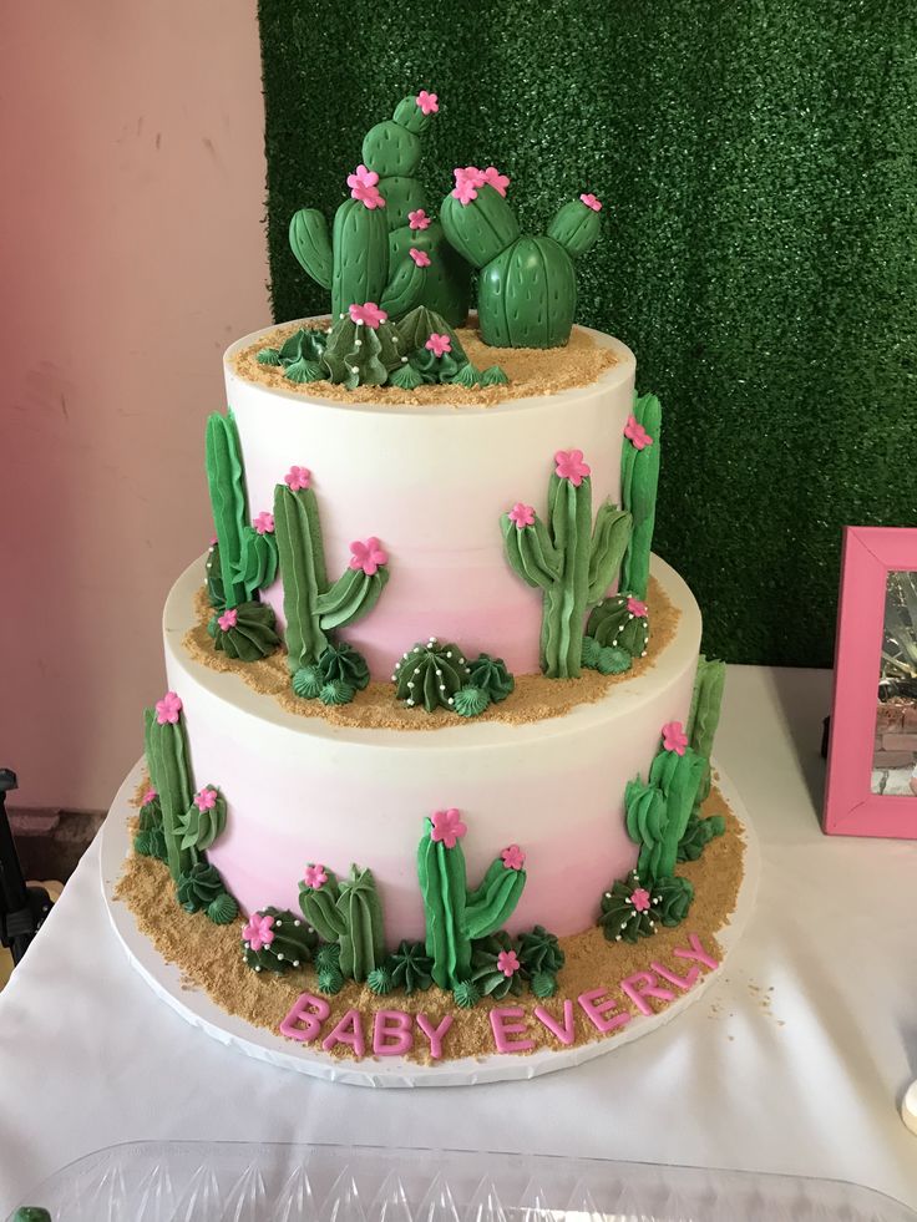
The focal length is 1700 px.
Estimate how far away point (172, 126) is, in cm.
92.0
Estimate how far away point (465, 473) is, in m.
0.689
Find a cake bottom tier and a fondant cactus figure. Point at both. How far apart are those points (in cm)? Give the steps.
Cake bottom tier: at (425, 777), depth ≈ 68.9 cm
Fondant cactus figure: at (566, 557), depth ≈ 71.4 cm
Offset across the image ≈ 10.7 cm
Depth offset = 71.4 - 68.9 = 2.5 cm
Total distance = sqrt(offset across the image^2 + depth offset^2) = sqrt(10.7^2 + 2.5^2) = 11.0 cm
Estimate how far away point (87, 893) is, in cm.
79.7
